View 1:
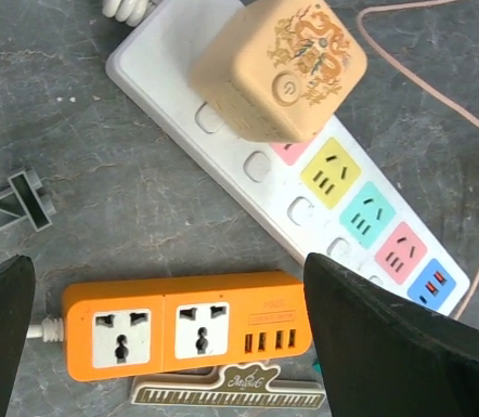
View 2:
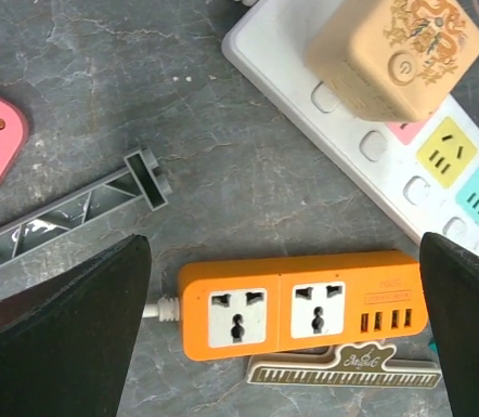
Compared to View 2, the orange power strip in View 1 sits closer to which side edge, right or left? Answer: left
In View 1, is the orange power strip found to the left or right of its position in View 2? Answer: left
